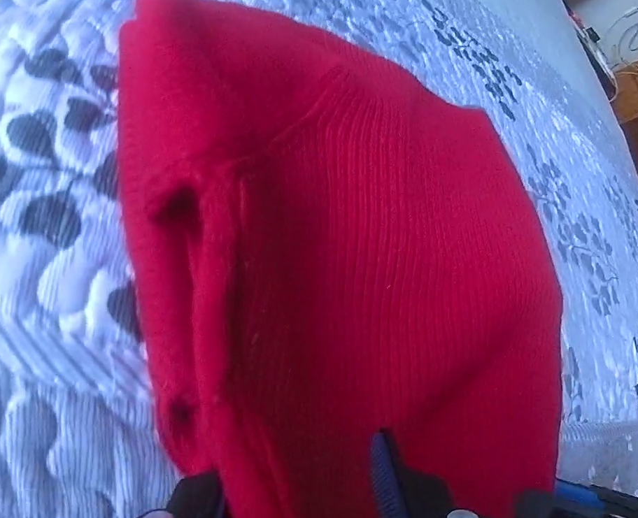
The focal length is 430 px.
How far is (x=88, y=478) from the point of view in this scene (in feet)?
0.318

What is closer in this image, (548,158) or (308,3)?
(308,3)

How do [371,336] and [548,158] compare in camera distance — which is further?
[548,158]

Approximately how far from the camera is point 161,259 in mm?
119

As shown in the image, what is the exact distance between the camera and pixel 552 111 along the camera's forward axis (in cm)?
57.1

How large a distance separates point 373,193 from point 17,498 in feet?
0.521

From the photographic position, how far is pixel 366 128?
0.177 meters

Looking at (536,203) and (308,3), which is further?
(536,203)

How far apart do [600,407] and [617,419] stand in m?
0.054

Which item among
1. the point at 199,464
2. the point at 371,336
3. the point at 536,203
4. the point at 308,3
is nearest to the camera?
the point at 199,464

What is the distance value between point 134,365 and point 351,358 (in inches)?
2.74

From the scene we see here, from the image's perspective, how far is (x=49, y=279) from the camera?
0.371ft

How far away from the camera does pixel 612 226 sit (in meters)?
0.528

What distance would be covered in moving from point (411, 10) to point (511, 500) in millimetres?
471

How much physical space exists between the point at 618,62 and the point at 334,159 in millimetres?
2612

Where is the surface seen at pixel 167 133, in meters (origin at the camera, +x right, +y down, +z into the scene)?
(-0.046, -0.040, 0.122)

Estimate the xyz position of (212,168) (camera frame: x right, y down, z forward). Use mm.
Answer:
(-30, -26, 119)

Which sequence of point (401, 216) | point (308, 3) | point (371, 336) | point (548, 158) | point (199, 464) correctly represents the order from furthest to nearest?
point (548, 158) → point (308, 3) → point (401, 216) → point (371, 336) → point (199, 464)

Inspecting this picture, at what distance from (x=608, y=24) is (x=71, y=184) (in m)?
2.557

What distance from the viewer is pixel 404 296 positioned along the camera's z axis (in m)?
0.157

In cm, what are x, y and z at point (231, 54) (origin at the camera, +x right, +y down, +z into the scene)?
(-3.3, -8.1, 15.3)

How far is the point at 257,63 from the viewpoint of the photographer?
158mm

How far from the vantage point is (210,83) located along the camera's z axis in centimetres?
13.4
